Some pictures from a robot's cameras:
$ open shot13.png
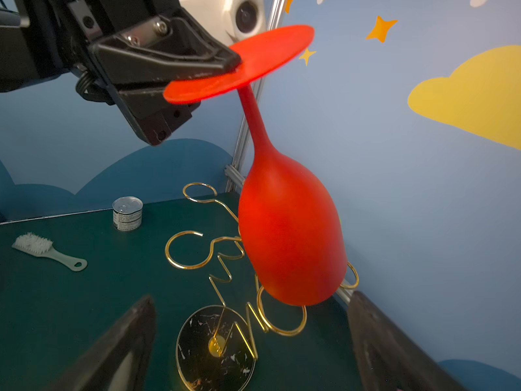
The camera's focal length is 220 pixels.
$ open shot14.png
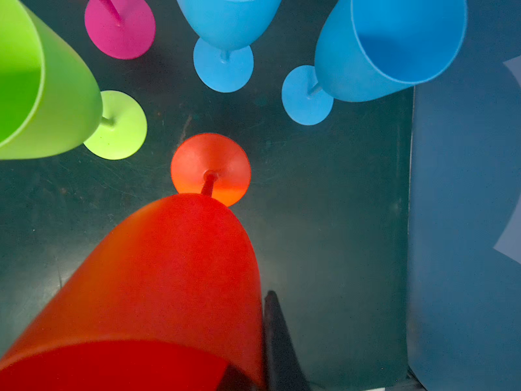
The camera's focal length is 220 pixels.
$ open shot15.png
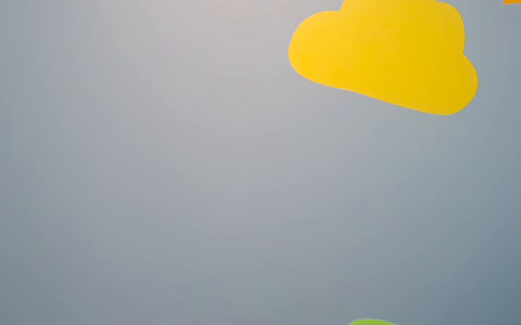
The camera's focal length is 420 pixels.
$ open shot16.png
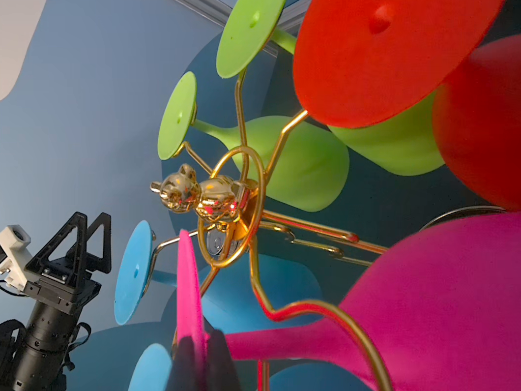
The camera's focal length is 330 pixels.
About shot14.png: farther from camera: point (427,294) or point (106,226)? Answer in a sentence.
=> As for point (427,294) and point (106,226), the farther away is point (427,294).
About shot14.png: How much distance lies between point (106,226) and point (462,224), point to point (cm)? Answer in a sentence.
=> In the real scene, point (106,226) and point (462,224) are separated by 48.3 centimetres, point to point.
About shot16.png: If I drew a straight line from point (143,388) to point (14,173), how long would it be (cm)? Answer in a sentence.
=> The estimated distance from point (14,173) to point (143,388) is 58.3 centimetres.
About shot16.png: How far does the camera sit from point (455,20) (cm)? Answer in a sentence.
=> The camera sees point (455,20) at a depth of 9.7 centimetres.
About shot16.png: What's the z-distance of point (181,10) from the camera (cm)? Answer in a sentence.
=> The camera is separated from point (181,10) by 70.0 centimetres.
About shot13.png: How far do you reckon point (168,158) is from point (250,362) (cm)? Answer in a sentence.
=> Measured point to point, point (168,158) and point (250,362) are 60.6 centimetres apart.
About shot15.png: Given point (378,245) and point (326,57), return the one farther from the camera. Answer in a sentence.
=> Depth comparison of point (378,245) and point (326,57): the farther is point (378,245).
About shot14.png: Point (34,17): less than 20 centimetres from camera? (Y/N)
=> Y
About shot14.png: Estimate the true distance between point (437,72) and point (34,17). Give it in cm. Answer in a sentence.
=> distance from point (437,72) to point (34,17) is roughly 22.8 centimetres
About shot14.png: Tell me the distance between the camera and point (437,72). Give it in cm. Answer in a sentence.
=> Seen from the camera, point (437,72) lies at a depth of 14.0 centimetres.
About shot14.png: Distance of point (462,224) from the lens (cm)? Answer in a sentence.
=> Point (462,224) is at a depth of 32.6 centimetres.
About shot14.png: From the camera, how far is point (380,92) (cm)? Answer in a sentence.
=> The photo places point (380,92) at a depth of 15.9 centimetres.
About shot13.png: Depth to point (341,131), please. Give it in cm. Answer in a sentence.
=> The z-distance from the camera to point (341,131) is 59.1 centimetres.
